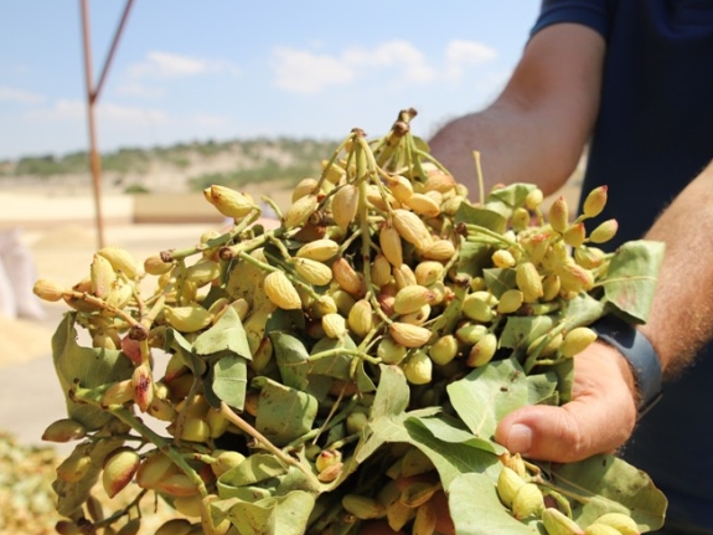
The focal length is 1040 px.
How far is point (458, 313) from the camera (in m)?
0.59
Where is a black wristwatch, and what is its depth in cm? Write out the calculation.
Location: (635, 358)
Edge pixels: (609, 317), (659, 399)
Span in the image = √((659 − 609)² + (399 − 317)²) = 96 px
Physical span ≈ 5.9 cm
Distance from the camera = focal length × physical span / span in the image = 1040 × 5.9 / 96 = 63.9 cm
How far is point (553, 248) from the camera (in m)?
0.59
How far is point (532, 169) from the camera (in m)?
0.94
